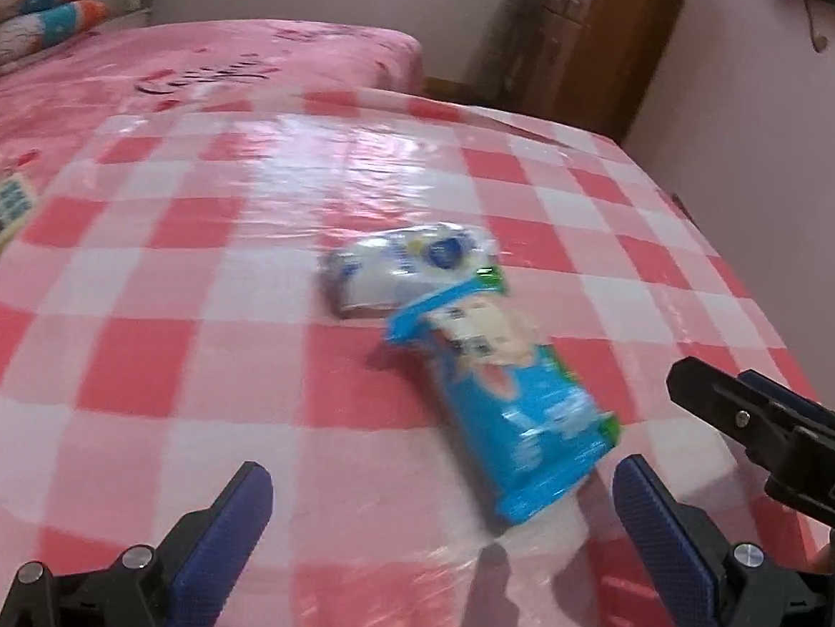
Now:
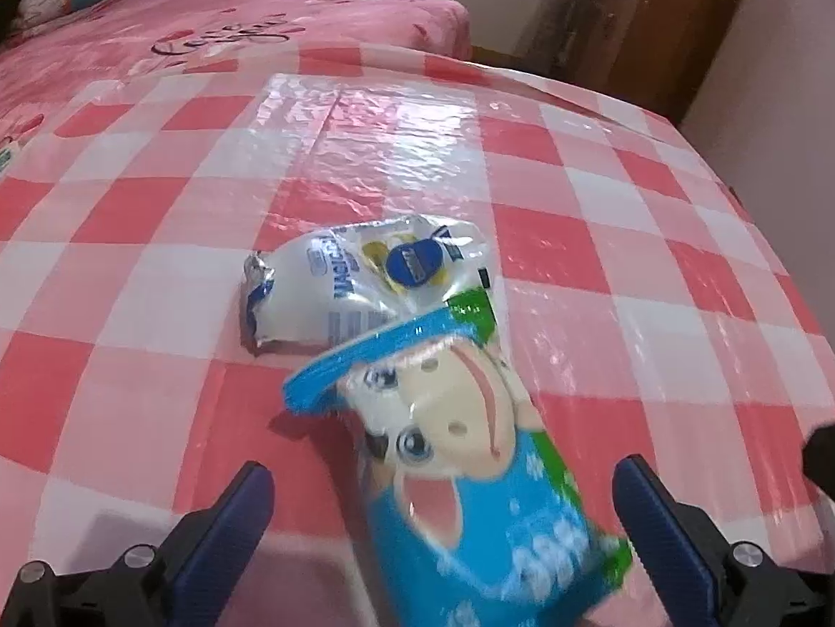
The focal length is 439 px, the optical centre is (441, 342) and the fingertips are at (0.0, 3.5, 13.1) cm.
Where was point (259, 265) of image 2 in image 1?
[340, 256]
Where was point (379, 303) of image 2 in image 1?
[427, 278]
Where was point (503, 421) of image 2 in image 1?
[528, 338]
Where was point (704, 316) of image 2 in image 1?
[649, 286]
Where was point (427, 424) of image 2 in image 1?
[487, 335]
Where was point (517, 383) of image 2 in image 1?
[528, 319]
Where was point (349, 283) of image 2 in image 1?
[408, 266]
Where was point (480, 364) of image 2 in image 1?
[507, 307]
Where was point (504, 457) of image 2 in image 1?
[532, 357]
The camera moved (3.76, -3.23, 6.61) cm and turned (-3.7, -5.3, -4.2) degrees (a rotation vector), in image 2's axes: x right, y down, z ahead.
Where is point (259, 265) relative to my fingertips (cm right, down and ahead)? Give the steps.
Same point in image 1: (340, 256)
Lens distortion: too large to triangulate
Estimated depth ≈ 14.0 cm
Right of the camera ≈ -6.3 cm
Down from the camera ≈ -2.7 cm
Offset = (right, down, depth) − fingertips = (-6.3, -2.7, 14.0) − (0.0, 3.5, 13.1) = (-6.3, -6.2, 0.9) cm
Would the fingertips close on that exact spot? no
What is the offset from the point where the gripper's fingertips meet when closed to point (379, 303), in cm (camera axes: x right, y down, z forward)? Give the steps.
Same point in image 1: (427, 278)
Lens distortion: small
With the camera's turn undone = (427, 278) rotated by (3.7, 5.3, 4.2) degrees = (474, 249)
Shift in x = 474 − 379 = 95 px
Pixels from centre = 474 − 441 = 33 px
Depth = (focal length × move right − pixels from centre × move ahead) ÷ shift = (439 × 3.76 − 33 × 6.61) ÷ 95 = (1650.64 − 218.13) ÷ 95 = 1432.51 ÷ 95 = 15.1 cm
Right of the camera = (x − centre x) × depth ÷ focal length = (379 − 441) × 15.1 ÷ 439 = -2.1 cm
Down from the camera = (y − centre y) × depth ÷ focal length = (303 − 342) × 15.1 ÷ 439 = -1.3 cm
Offset = (right, down, depth) − fingertips = (-2.1, -1.3, 15.1) − (0.0, 3.5, 13.1) = (-2.1, -4.8, 2.0) cm
Would the fingertips close on that exact spot? no
